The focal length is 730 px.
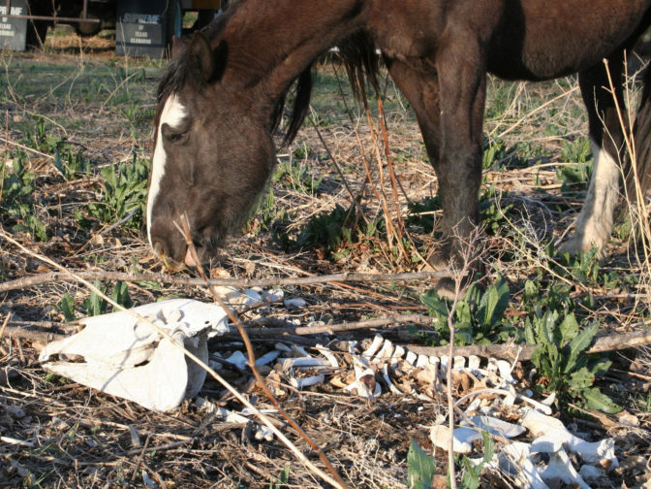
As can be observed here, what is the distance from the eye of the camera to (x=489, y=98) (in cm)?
728

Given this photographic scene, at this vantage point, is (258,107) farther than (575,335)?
Yes

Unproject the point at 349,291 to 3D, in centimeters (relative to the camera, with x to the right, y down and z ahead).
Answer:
(11, 21, 333)

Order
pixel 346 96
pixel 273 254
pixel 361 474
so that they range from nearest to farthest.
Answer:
1. pixel 361 474
2. pixel 273 254
3. pixel 346 96

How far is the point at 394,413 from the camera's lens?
232 centimetres

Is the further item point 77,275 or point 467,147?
point 467,147

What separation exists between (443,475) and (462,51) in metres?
1.72

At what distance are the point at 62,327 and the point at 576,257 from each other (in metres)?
2.51

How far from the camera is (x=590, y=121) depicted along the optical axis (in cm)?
418

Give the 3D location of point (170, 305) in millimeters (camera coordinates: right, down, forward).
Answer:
(-508, 199, 2412)

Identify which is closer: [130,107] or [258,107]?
[258,107]

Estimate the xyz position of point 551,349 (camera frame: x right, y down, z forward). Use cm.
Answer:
(75, 35, 245)

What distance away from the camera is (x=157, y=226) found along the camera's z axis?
3090 mm

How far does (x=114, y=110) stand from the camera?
21.3ft

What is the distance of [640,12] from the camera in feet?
11.3

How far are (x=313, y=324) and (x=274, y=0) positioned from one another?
53.3 inches

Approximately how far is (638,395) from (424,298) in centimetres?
82

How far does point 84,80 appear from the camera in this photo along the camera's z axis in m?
8.01

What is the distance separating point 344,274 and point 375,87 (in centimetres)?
147

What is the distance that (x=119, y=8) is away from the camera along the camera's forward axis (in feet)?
33.1

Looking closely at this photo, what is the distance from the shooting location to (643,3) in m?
3.43

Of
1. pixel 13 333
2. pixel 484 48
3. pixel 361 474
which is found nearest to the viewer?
pixel 361 474

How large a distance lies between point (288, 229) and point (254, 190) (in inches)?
33.5
